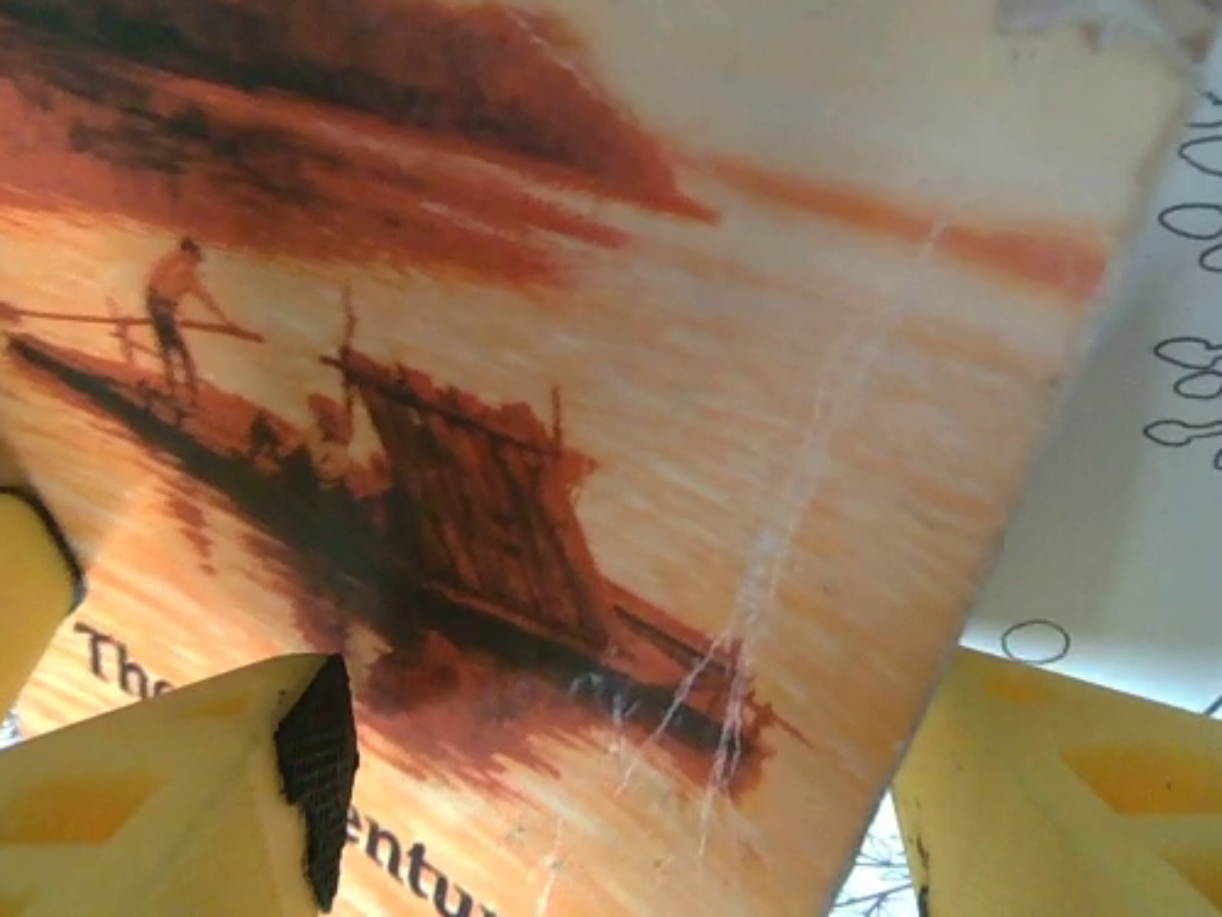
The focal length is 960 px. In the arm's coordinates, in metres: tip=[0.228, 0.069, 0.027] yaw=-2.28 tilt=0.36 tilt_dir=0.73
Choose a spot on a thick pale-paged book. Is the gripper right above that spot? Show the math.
Thick pale-paged book: pixel (536, 209)
Spot straight below the gripper: (613, 693)
Offset right in the picture ≈ -0.002 m
Offset up in the picture ≈ 0.051 m
Picture right, in the arm's axes = (cos(yaw), sin(yaw)) = (cos(-2.28), sin(-2.28)) = (-0.651, -0.759)
Picture up, in the arm's axes = (-sin(yaw), cos(yaw)) = (0.759, -0.651)
Move = offset right × picture right + offset up × picture up = -0.002 × (-0.651, -0.759) + 0.051 × (0.759, -0.651) = (0.040, -0.032) m
Goal = tip + move = (0.228, 0.069) + (0.040, -0.032) = (0.268, 0.037) m
Length of the move = √(0.040² + (-0.032)²) = 0.051 m
Lined up (within 0.02 m)? 0.051 ≥ 0.02, so no
